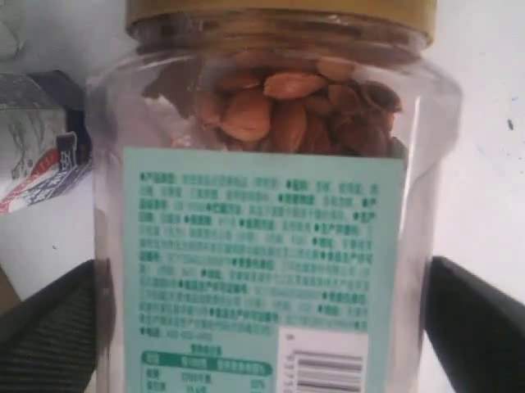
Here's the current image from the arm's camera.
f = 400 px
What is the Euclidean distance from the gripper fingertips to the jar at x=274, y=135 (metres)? Looks like 0.05m.
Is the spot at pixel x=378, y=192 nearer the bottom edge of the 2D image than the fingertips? No.
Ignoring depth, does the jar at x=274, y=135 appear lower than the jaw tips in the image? No.
